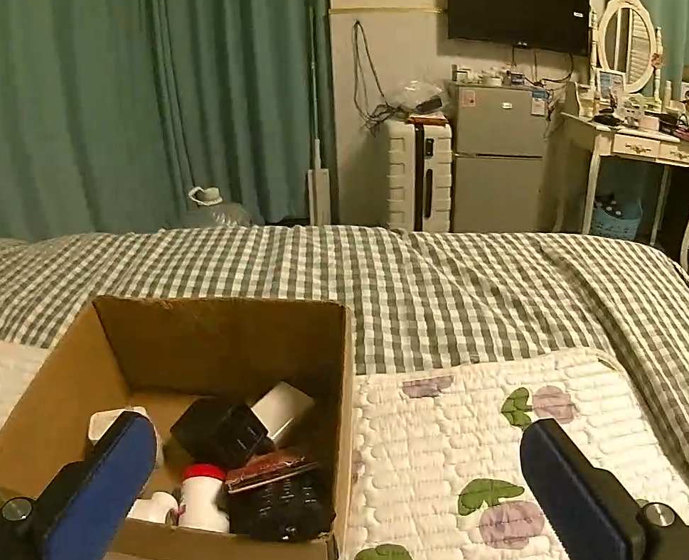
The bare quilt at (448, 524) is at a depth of 0.26 m.
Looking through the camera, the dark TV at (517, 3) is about 1.66 m away.
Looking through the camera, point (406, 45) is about 1.88 m away.
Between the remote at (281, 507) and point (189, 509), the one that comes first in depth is the remote at (281, 507).
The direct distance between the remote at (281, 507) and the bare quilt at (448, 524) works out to 0.14 m.
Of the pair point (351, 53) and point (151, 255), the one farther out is point (351, 53).
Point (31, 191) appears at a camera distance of 1.16 m.
